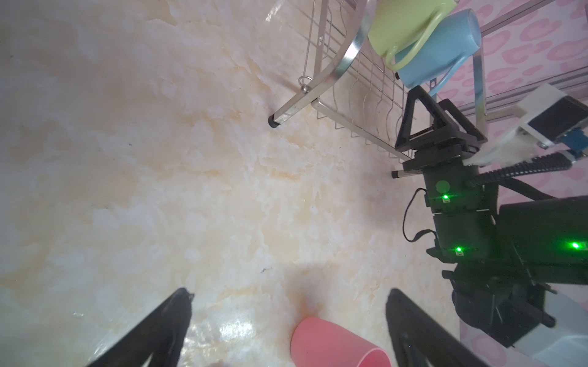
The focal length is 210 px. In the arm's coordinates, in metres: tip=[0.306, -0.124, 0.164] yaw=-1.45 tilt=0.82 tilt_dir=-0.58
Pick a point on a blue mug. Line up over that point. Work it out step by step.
Blue mug: at (454, 41)
Where the gripper would land: (201, 250)
Gap right in the picture ≈ 0.322 m
Gap up in the picture ≈ 0.281 m
Picture right, in the arm's axes = (cos(yaw), sin(yaw)) = (cos(-1.45), sin(-1.45)) = (0.121, -0.993)
Picture up, in the arm's axes = (-sin(yaw), cos(yaw)) = (0.993, 0.121)
Move = gap right × picture right + gap up × picture up = 0.322 × (0.121, -0.993) + 0.281 × (0.993, 0.121) = (0.318, -0.286) m
Target = tip + move = (0.306, -0.124) + (0.318, -0.286) = (0.624, -0.410) m
Length of the move = √(0.318² + (-0.286)²) = 0.428 m
Lined up to begin with (within 0.02 m)? 0.428 ≥ 0.02, so no
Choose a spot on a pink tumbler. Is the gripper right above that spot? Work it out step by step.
Pink tumbler: at (323, 344)
Where the gripper would land: (201, 250)
Gap right in the picture ≈ 0.124 m
Gap up in the picture ≈ -0.104 m
Picture right, in the arm's axes = (cos(yaw), sin(yaw)) = (cos(-1.45), sin(-1.45)) = (0.121, -0.993)
Picture up, in the arm's axes = (-sin(yaw), cos(yaw)) = (0.993, 0.121)
Move = gap right × picture right + gap up × picture up = 0.124 × (0.121, -0.993) + (-0.104) × (0.993, 0.121) = (-0.088, -0.136) m
Target = tip + move = (0.306, -0.124) + (-0.088, -0.136) = (0.218, -0.260) m
Length of the move = √((-0.088)² + (-0.136)²) = 0.162 m
Lined up (within 0.02 m)? 0.162 ≥ 0.02, so no
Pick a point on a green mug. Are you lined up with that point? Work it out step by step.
Green mug: at (405, 23)
Where the gripper would land: (201, 250)
Gap right in the picture ≈ 0.240 m
Gap up in the picture ≈ 0.291 m
Picture right, in the arm's axes = (cos(yaw), sin(yaw)) = (cos(-1.45), sin(-1.45)) = (0.121, -0.993)
Picture up, in the arm's axes = (-sin(yaw), cos(yaw)) = (0.993, 0.121)
Move = gap right × picture right + gap up × picture up = 0.240 × (0.121, -0.993) + 0.291 × (0.993, 0.121) = (0.318, -0.203) m
Target = tip + move = (0.306, -0.124) + (0.318, -0.203) = (0.624, -0.327) m
Length of the move = √(0.318² + (-0.203)²) = 0.377 m
Lined up (within 0.02 m)? 0.377 ≥ 0.02, so no
